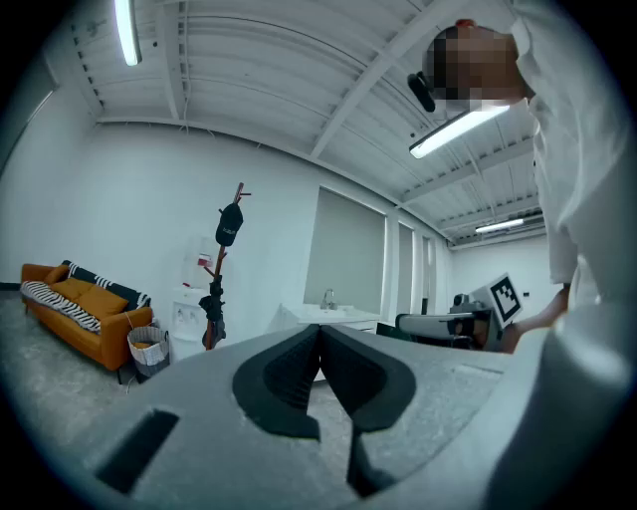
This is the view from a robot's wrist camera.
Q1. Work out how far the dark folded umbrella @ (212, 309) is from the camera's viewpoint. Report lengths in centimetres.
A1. approx. 77.2 centimetres

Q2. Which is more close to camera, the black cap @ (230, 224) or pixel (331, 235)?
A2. the black cap @ (230, 224)

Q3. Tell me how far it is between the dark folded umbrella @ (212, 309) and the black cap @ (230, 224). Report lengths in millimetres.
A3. approx. 554 millimetres

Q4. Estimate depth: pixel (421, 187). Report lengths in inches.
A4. approx. 89.6 inches

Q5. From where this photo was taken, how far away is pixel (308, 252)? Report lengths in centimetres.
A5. approx. 185.9 centimetres

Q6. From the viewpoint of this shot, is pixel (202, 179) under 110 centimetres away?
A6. no

